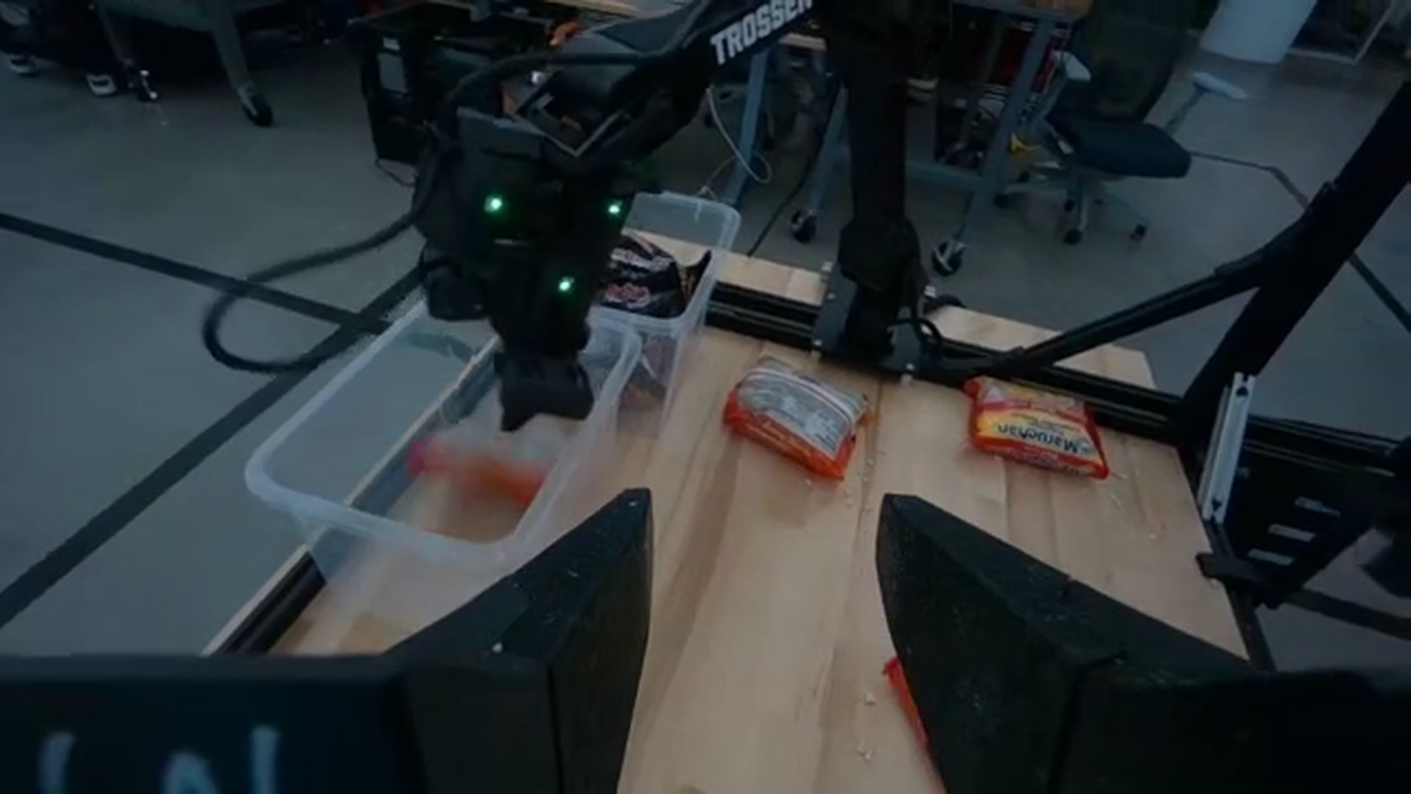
Tell me how wide the orange-yellow Maruchan beef packet at (1030, 426) is.
A: 126 mm B: 29 mm C: 14 mm D: 60 mm
Answer:
A
What's the depth of the orange-yellow Maruchan beef packet at (1030, 426) in this frame?
A: 376 mm B: 733 mm
Answer:
B
